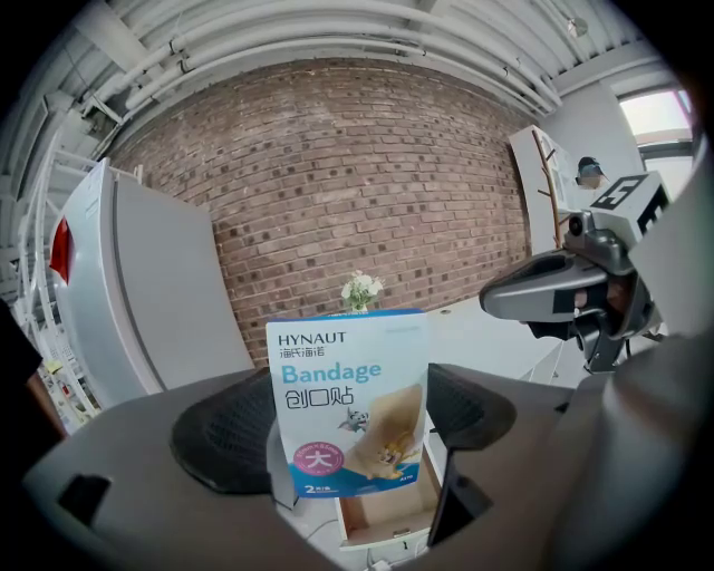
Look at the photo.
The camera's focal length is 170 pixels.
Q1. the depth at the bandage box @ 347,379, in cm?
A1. 7.1

